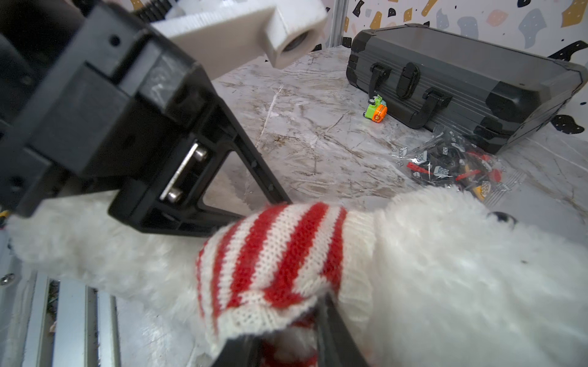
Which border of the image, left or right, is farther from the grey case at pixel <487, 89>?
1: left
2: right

1

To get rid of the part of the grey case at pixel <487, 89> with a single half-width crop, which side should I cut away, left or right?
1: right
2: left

1

